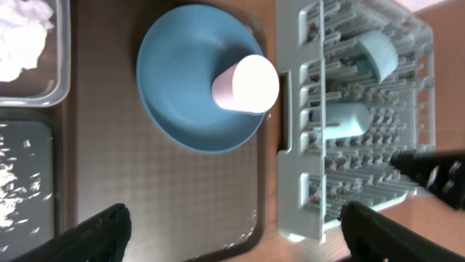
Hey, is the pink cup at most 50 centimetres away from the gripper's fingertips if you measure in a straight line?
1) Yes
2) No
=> 1
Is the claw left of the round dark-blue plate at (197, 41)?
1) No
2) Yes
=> 1
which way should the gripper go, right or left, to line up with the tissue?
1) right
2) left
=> 2
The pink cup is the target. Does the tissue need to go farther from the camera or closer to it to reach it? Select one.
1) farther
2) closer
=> 1
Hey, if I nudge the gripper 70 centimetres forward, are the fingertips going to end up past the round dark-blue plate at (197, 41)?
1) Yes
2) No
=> 1
